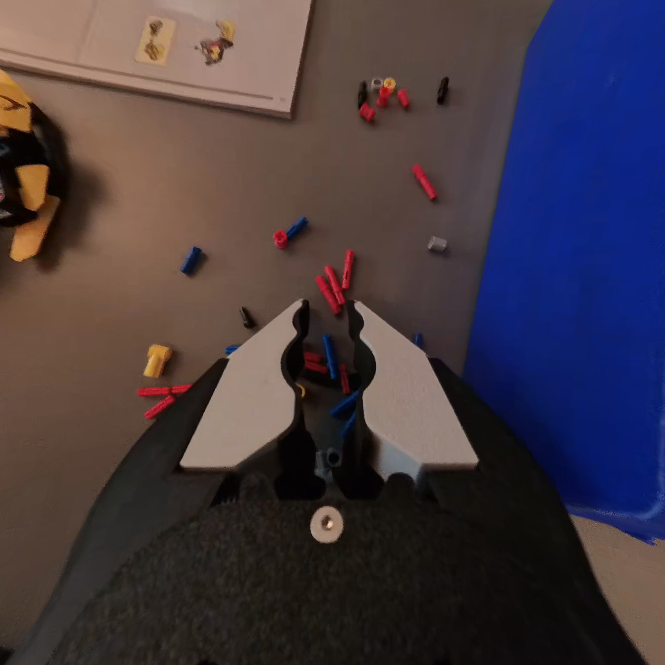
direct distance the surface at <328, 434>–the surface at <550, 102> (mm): 196
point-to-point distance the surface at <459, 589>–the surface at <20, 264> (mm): 227
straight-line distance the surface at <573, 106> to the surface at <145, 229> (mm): 209
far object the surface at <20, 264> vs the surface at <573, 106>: surface at <20, 264>
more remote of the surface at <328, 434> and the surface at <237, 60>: surface at <237, 60>
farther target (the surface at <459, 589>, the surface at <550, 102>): surface at <550, 102>
